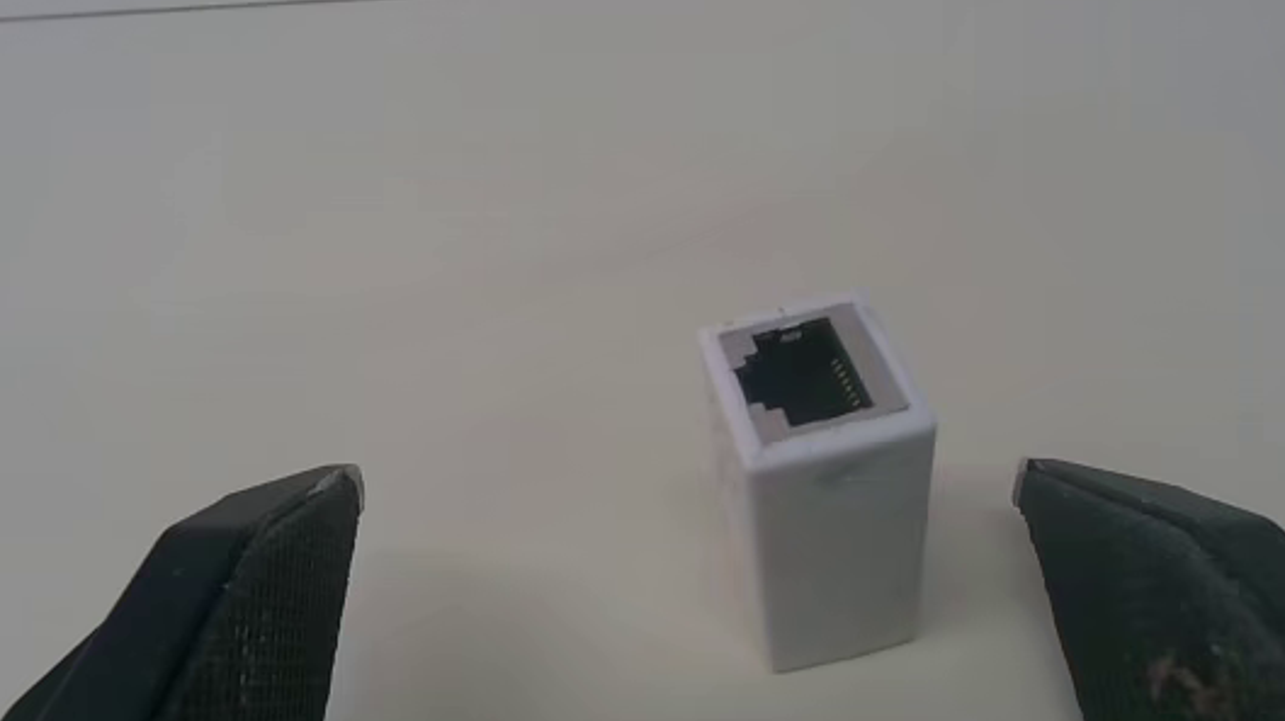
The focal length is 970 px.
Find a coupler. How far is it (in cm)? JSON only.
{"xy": [819, 484], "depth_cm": 9.2}
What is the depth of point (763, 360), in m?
0.10
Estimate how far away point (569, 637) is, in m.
0.11
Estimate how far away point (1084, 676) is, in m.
0.09
